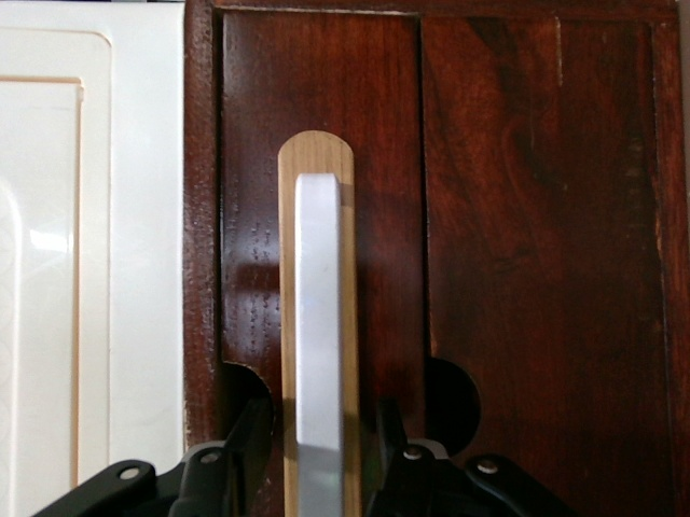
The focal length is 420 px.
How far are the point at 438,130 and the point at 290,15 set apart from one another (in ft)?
0.244

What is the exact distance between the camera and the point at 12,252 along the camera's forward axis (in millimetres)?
159

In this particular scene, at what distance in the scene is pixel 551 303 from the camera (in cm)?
16.8

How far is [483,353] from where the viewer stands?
16.6 centimetres

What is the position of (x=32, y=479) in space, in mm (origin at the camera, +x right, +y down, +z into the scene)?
(-120, 82, 159)

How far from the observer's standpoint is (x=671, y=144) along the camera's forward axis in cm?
17.1

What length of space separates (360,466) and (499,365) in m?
0.067

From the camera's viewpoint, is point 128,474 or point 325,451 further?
point 325,451

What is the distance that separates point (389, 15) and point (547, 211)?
0.101m

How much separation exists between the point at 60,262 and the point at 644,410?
0.789ft

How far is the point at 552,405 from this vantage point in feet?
0.550

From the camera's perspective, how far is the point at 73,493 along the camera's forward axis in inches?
3.85

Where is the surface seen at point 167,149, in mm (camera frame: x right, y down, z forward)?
(-71, -45, 164)

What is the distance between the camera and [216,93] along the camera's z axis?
0.537 ft

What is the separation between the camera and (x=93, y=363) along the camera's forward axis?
16.1cm

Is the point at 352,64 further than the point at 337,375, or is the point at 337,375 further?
the point at 352,64

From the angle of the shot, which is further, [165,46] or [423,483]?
[165,46]

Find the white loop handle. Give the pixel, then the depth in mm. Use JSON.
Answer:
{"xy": [319, 345], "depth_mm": 134}
